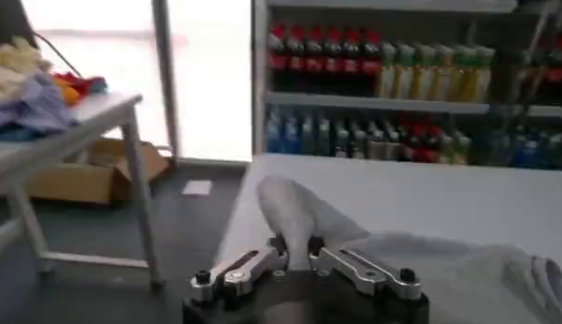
How much is the distance from the spot at pixel 44,231 to the spot at pixel 253,20?
(A) 88.3 cm
(B) 143.6 cm
(B)
What's the depth to the spot at pixel 540,121?
(A) 64.9 cm
(B) 302.5 cm
(C) 653.0 cm
(D) 140.2 cm
(D)
How much distance separates the camera from the spot at pixel 492,203?
(A) 42.4 cm
(B) 9.1 cm
(C) 19.6 cm
(D) 91.5 cm
(A)
In three-dimensional space, how far apart are the spot at pixel 492,203 and the spot at pixel 516,188?
(A) 7.8 cm
(B) 14.5 cm
(C) 4.2 cm
(A)
